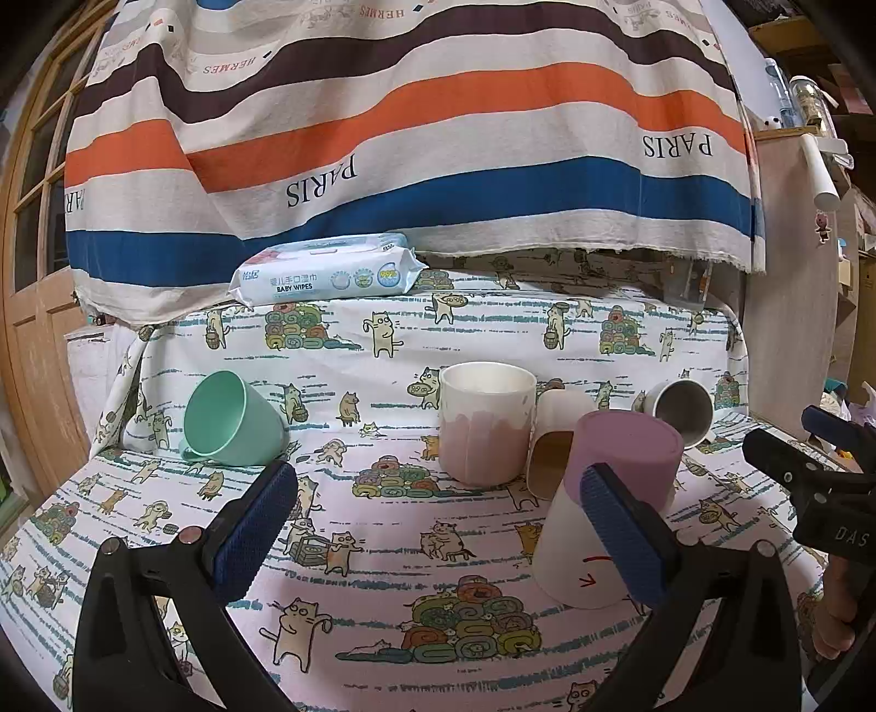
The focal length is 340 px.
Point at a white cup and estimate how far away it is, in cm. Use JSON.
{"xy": [488, 401], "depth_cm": 24.8}
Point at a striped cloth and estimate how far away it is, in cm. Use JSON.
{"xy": [232, 129], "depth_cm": 27.3}
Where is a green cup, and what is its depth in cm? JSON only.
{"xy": [226, 409], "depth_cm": 30.7}
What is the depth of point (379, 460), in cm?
31.6
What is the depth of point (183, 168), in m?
0.254
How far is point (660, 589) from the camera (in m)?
0.051
